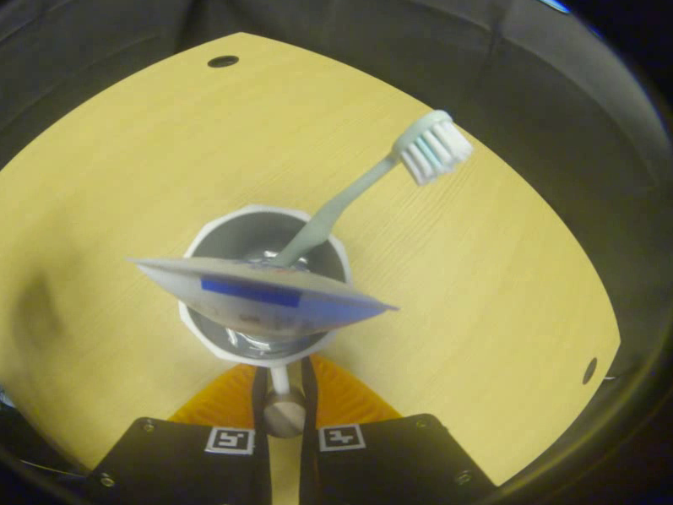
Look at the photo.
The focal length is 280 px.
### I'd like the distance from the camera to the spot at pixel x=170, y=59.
326mm

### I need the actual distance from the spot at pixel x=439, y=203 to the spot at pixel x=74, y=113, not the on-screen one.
614mm

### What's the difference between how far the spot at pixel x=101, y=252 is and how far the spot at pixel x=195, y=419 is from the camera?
127mm

